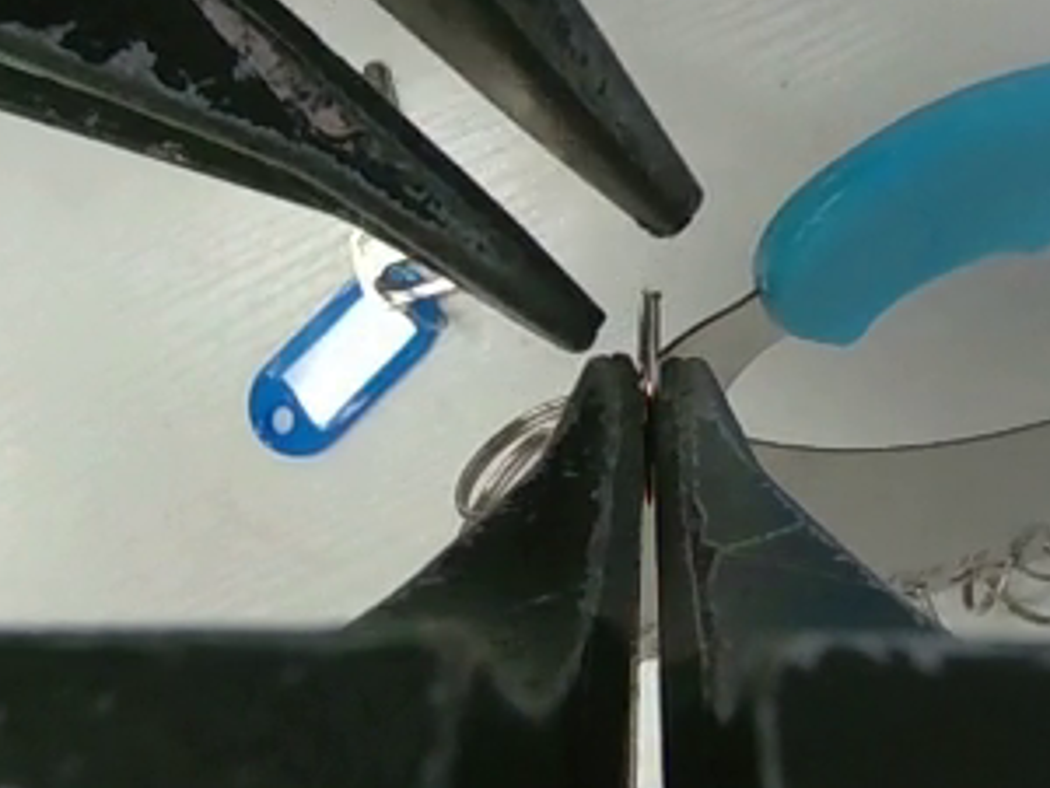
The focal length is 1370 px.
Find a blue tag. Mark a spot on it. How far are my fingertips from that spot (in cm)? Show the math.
Where the fingertips would meet: pixel (654, 383), depth ≈ 14.9 cm
Blue tag: pixel (358, 344), depth ≈ 28.5 cm
Forward = object depth − fingertip depth = 28.5 − 14.9 = 13.6 cm
Right of the fingertips ≈ -6.3 cm
Down from the fingertips ≈ 0.7 cm
Distance = √(forward² + right² + down²) = √(13.6² + (-6.3)² + 0.7²) = 15.0 cm
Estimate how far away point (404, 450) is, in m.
0.283
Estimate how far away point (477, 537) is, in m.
0.094
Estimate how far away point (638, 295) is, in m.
0.276
